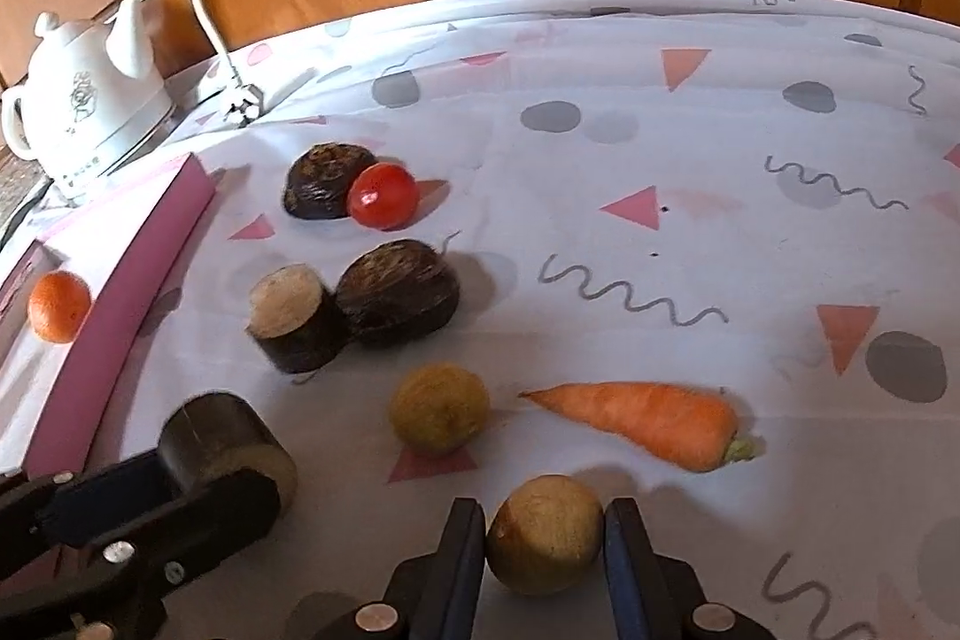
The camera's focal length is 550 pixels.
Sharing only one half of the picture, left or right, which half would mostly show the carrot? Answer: Right.
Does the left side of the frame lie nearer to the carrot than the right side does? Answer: No.
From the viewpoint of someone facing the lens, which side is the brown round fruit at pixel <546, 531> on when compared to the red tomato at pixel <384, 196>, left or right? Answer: Left.
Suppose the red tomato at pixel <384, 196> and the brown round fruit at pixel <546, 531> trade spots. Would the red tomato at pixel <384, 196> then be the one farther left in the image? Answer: No.
